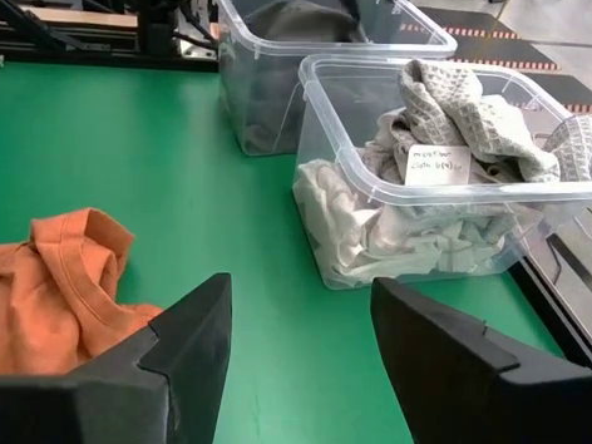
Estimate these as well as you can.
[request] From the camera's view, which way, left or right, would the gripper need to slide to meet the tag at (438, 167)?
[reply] right
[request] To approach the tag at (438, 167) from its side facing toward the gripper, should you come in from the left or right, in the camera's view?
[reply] left
